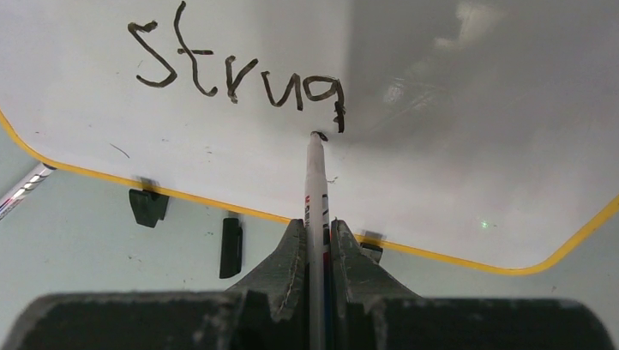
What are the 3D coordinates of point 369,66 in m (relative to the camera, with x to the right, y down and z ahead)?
(0.024, -0.044, 0.150)

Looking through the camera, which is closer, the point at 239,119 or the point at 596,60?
the point at 596,60

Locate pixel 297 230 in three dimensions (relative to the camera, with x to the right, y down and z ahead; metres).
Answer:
(-0.004, 0.019, 0.126)

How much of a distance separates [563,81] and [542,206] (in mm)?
71

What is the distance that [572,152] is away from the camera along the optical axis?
154 millimetres

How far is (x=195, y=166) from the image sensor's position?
0.223 meters

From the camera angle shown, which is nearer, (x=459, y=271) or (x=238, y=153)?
(x=238, y=153)

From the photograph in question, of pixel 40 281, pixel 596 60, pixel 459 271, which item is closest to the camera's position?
pixel 596 60

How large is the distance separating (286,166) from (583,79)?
13.8cm

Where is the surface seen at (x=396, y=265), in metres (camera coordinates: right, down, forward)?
(0.061, 0.063, 0.254)

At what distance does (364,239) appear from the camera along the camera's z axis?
0.768ft

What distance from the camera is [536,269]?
214 mm

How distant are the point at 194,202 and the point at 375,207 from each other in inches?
5.26

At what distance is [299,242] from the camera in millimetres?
113

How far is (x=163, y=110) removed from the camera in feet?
0.645

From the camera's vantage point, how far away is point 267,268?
0.093 metres

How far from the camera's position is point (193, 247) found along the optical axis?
268 millimetres

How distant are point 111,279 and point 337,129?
0.212m

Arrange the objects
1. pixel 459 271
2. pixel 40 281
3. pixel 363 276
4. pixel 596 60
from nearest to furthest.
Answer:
pixel 363 276 < pixel 596 60 < pixel 459 271 < pixel 40 281

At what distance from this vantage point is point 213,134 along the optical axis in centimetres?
20.0

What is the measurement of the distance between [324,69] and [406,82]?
35 millimetres

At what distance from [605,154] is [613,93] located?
0.102 ft
